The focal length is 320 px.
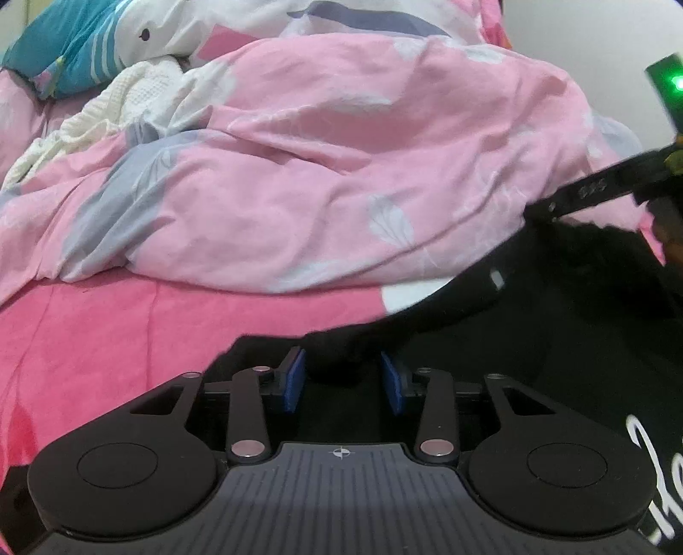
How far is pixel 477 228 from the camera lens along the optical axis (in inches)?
9.04

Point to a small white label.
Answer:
(496,280)

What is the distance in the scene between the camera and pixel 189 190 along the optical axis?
219 millimetres

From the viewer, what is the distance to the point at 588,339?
0.17m

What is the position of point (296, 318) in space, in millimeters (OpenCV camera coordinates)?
(-28, 23, 193)

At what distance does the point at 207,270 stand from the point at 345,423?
13.9cm

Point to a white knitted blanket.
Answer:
(128, 98)

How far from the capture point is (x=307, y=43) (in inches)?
10.61

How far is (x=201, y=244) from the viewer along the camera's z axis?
210 mm

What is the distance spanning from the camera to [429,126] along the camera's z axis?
28.1cm

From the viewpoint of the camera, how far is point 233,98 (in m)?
0.27

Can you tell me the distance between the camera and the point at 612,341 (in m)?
0.16

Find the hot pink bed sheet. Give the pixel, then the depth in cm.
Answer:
(107, 333), 17.9 cm

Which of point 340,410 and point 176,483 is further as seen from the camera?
point 340,410

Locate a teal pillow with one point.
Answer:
[60, 47]

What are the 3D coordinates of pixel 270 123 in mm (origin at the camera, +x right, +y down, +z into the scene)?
(-65, -140, 257)

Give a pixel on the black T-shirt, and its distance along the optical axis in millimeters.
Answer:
(534,342), 169 millimeters

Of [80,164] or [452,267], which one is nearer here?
[452,267]

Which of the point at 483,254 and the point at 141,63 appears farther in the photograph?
the point at 141,63

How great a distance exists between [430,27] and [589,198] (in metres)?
0.39

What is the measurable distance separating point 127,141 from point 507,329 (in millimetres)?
410

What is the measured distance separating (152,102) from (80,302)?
251 millimetres

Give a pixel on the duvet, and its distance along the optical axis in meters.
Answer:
(320, 171), 0.250 meters
